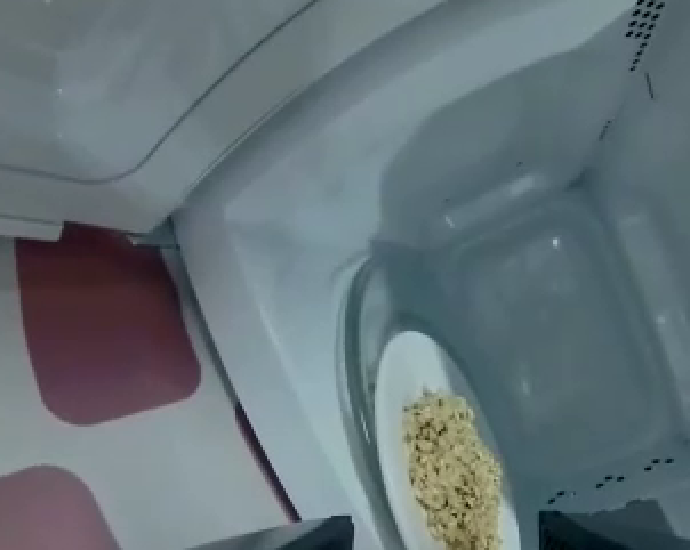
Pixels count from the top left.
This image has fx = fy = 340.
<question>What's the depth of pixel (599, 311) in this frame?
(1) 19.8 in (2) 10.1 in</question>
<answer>(2) 10.1 in</answer>
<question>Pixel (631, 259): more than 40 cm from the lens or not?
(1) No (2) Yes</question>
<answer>(1) No</answer>
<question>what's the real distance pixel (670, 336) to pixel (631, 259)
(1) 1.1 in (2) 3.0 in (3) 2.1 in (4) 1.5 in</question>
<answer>(2) 3.0 in</answer>
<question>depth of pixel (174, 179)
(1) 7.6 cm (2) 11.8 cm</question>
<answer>(2) 11.8 cm</answer>
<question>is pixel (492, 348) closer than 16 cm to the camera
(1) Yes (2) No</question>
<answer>(2) No</answer>
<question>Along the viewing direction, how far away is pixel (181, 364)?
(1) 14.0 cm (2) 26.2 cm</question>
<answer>(1) 14.0 cm</answer>
